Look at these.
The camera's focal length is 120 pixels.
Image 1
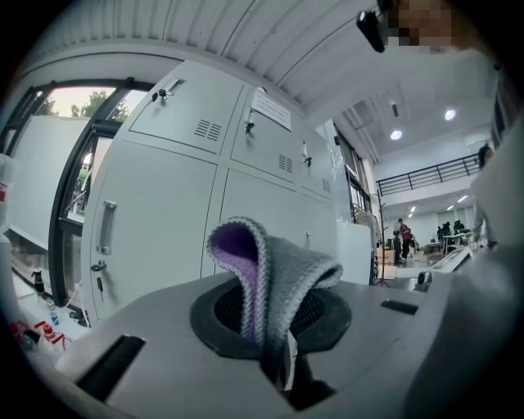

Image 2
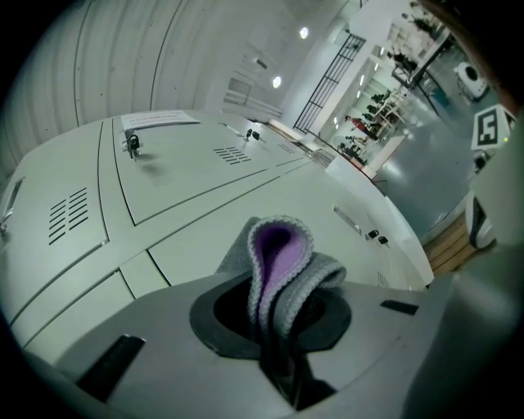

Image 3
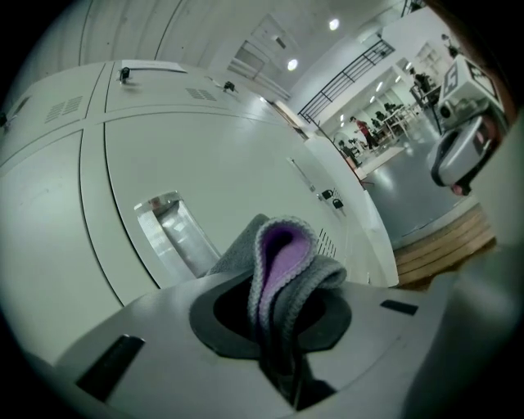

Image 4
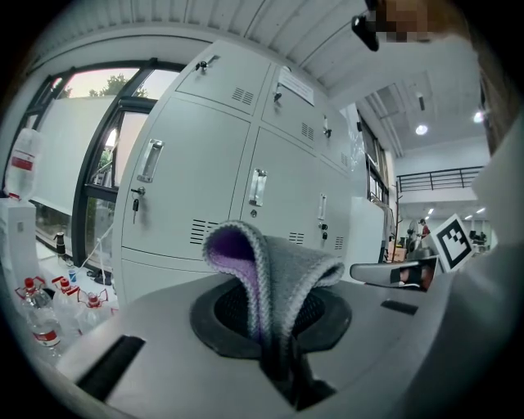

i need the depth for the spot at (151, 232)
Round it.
Approx. 23 centimetres.
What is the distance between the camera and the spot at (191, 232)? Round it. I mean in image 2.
Approx. 11 centimetres.
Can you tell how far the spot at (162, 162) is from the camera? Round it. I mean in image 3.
Approx. 10 centimetres.
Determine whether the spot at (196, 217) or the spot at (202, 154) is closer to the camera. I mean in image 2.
The spot at (196, 217).
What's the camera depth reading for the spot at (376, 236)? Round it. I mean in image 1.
Approx. 189 centimetres.
